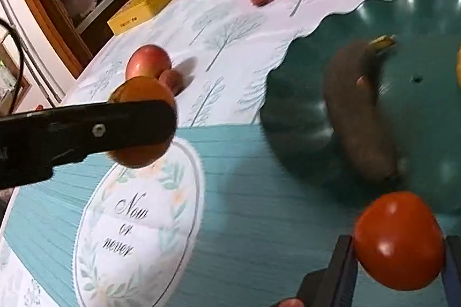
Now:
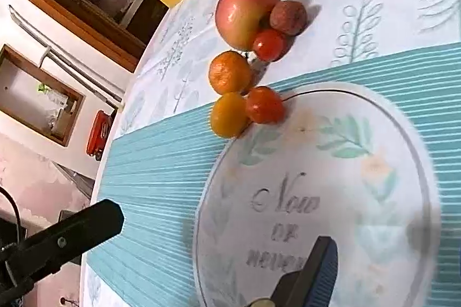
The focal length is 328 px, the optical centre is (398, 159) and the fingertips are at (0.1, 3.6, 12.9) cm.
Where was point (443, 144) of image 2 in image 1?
[213, 190]
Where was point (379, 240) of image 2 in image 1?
[167, 242]
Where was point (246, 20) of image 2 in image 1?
[144, 78]
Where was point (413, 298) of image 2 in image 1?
[174, 278]
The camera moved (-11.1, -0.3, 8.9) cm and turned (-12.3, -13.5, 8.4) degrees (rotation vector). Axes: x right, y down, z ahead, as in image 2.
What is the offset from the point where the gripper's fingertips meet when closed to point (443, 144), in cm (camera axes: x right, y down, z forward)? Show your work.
Match in image 1: (213, 190)
Lens distortion: too large to triangulate
Depth by eye ≈ 17.1 cm
Right of the camera = (x − centre x) × depth ÷ focal length = (443 − 398) × 17.1 ÷ 328 = 2.3 cm
Down from the camera = (y − centre y) × depth ÷ focal length = (144 − 159) × 17.1 ÷ 328 = -0.8 cm
Offset = (right, down, depth) − fingertips = (2.3, -0.8, 17.1) − (0.1, 3.6, 12.9) = (2.2, -4.4, 4.2) cm
Between the fingers? no
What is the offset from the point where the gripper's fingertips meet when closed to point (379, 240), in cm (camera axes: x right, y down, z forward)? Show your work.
Match in image 1: (167, 242)
Lens distortion: too large to triangulate
Depth by eye ≈ 16.5 cm
Right of the camera = (x − centre x) × depth ÷ focal length = (379 − 398) × 16.5 ÷ 328 = -1.0 cm
Down from the camera = (y − centre y) × depth ÷ focal length = (240 − 159) × 16.5 ÷ 328 = 4.1 cm
Offset = (right, down, depth) − fingertips = (-1.0, 4.1, 16.5) − (0.1, 3.6, 12.9) = (-1.1, 0.5, 3.6) cm
Between the fingers? no
